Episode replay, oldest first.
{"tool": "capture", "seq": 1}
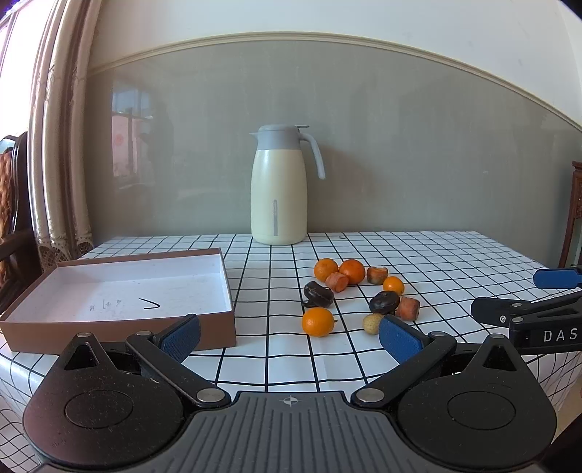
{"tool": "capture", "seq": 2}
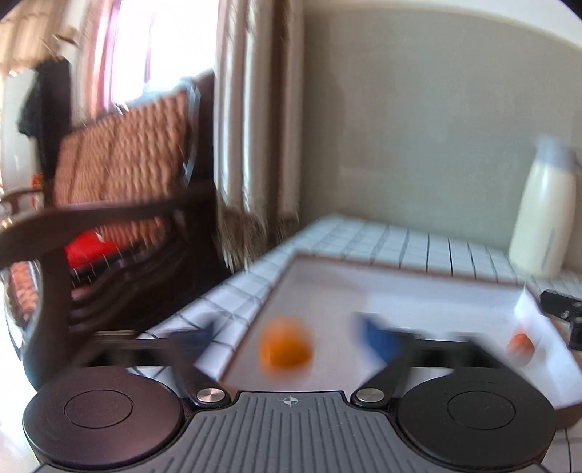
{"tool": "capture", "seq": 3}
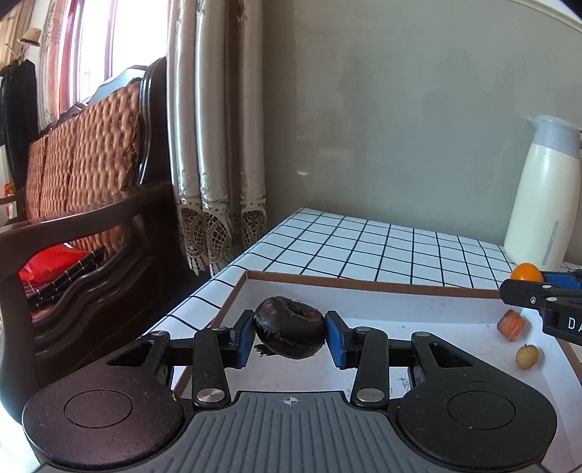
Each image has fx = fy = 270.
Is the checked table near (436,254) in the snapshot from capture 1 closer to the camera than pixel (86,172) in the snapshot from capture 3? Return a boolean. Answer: true
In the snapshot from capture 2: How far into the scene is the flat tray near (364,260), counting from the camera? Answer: 32.8 centimetres
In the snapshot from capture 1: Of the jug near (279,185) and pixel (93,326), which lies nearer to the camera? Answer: pixel (93,326)
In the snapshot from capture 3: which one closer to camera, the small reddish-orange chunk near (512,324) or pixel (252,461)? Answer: pixel (252,461)
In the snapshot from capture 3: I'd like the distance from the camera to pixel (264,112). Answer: 55.9 centimetres
